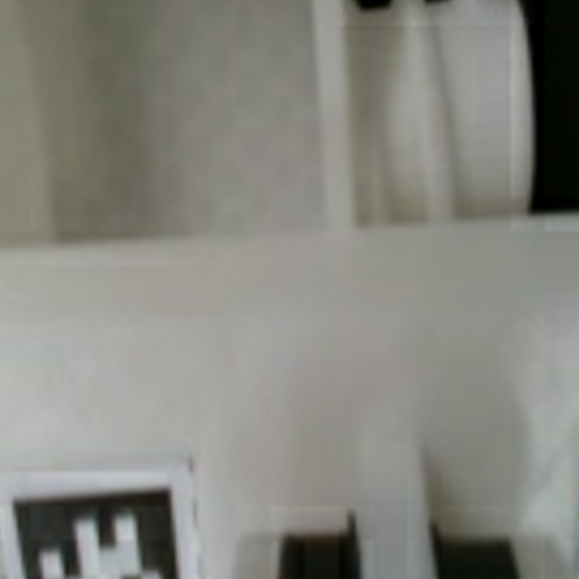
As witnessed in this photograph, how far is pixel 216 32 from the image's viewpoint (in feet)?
0.42

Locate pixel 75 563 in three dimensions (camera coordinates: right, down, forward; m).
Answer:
(-0.024, 0.017, 0.080)

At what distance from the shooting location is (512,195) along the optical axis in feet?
0.30

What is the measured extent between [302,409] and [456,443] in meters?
0.02

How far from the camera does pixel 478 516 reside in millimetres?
75

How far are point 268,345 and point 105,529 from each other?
0.075 feet

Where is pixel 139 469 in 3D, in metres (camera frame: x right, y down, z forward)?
(-0.016, 0.011, 0.077)

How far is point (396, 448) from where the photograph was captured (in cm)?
7.3

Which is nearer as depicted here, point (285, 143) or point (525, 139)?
point (525, 139)

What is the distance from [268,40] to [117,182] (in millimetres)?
34

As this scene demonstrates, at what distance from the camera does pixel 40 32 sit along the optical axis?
0.13 meters

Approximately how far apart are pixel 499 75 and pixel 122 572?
0.06 meters

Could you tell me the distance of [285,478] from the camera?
0.248ft

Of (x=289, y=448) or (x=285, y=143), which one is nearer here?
(x=289, y=448)

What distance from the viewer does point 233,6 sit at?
12.6cm

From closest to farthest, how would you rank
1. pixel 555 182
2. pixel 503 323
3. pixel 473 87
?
pixel 503 323, pixel 473 87, pixel 555 182

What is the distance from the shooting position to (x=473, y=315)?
69 millimetres
